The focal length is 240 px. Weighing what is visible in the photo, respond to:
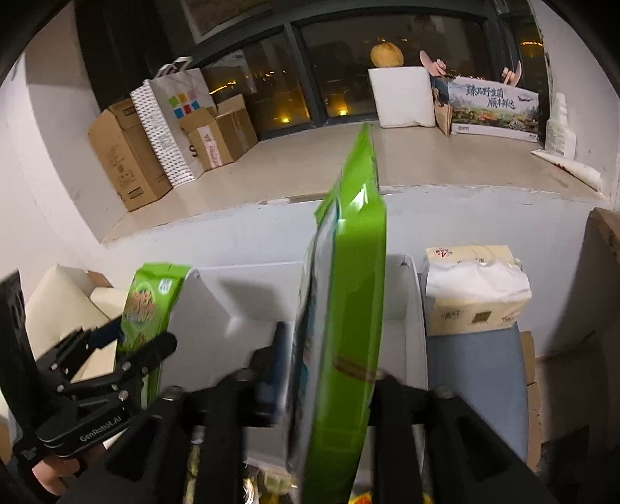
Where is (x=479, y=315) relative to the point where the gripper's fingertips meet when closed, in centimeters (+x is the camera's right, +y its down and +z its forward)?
(20.2, 1.9, 9.1)

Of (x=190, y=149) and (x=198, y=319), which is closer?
(x=198, y=319)

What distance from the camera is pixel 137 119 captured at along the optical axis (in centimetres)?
51.2

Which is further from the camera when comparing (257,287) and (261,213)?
(261,213)

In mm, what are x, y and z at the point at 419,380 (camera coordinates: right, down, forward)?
(88, 87, 156)

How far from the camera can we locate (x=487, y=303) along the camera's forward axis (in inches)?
8.00

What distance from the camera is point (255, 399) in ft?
0.242

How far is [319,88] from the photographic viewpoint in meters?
0.655

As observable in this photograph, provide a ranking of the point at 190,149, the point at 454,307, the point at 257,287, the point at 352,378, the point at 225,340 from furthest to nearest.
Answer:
the point at 190,149, the point at 225,340, the point at 257,287, the point at 454,307, the point at 352,378

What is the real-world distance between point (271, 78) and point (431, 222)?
757 millimetres

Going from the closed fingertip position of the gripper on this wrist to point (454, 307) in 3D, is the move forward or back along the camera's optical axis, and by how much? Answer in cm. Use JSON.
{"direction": "forward", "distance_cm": 9.1}

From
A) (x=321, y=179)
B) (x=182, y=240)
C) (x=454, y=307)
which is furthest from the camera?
(x=182, y=240)

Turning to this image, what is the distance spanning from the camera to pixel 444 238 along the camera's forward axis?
0.340 m

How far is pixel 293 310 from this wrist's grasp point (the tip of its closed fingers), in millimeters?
205

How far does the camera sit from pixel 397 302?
0.909 ft

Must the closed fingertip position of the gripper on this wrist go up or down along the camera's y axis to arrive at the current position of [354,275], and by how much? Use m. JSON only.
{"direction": "up", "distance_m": 0.034}

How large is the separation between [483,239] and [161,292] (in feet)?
1.460

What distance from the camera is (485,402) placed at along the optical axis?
184 mm

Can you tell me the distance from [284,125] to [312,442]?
3.087 ft

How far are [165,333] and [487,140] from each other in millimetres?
688

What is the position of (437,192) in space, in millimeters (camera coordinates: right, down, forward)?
(191, -110, 295)

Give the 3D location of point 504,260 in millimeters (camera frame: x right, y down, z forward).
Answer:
(240, -9, 214)

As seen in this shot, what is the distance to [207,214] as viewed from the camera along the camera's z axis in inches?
16.90

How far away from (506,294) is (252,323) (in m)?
0.357

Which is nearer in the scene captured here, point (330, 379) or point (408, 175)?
point (330, 379)

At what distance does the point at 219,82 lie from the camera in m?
0.674

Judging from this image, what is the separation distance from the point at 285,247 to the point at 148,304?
0.299 meters
